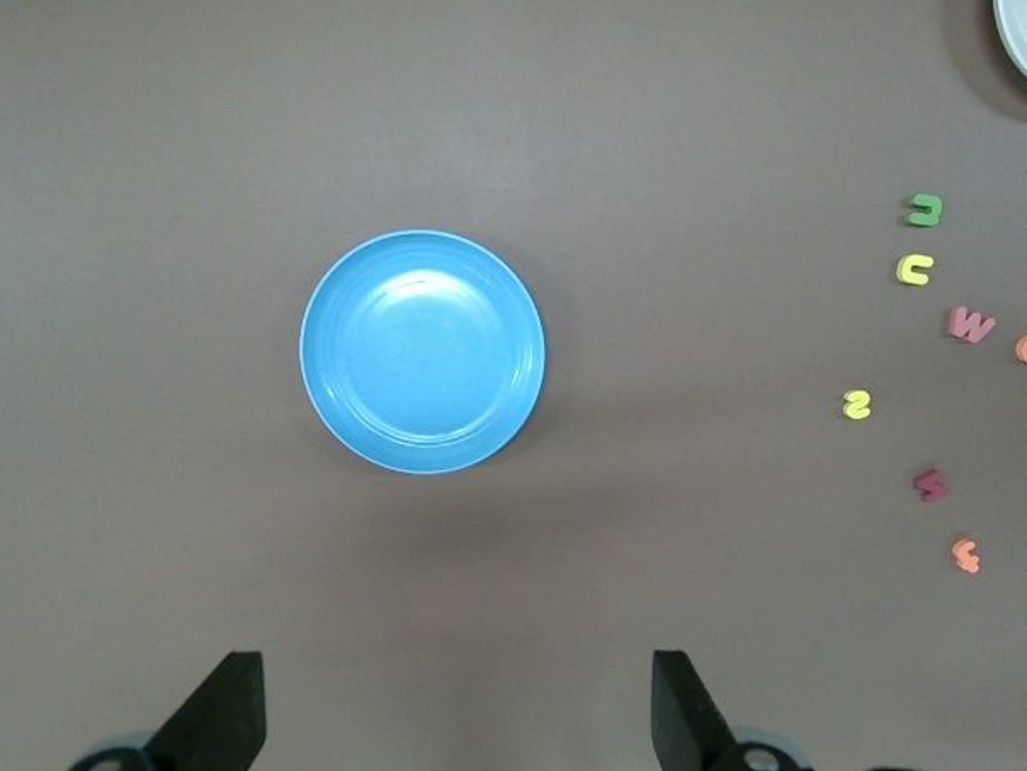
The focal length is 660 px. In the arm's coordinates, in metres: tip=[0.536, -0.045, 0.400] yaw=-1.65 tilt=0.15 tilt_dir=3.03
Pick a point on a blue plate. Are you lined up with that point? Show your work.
Blue plate: at (422, 344)
Spot straight below the gripper: (490, 377)
Offset right in the image ≈ -0.055 m
Offset up in the image ≈ 0.029 m
Image right, in the arm's axes = (cos(yaw), sin(yaw)) = (cos(-1.65), sin(-1.65)) = (-0.079, -0.997)
Image up, in the arm's axes = (-sin(yaw), cos(yaw)) = (0.997, -0.079)
Move = offset right × image right + offset up × image up = -0.055 × (-0.079, -0.997) + 0.029 × (0.997, -0.079) = (0.033, 0.053) m
Target = tip + move = (0.536, -0.045) + (0.033, 0.053) = (0.569, 0.008) m
Distance to move = √(0.033² + 0.053²) = 0.062 m
Lined up (within 0.02 m)? 0.062 ≥ 0.02, so no
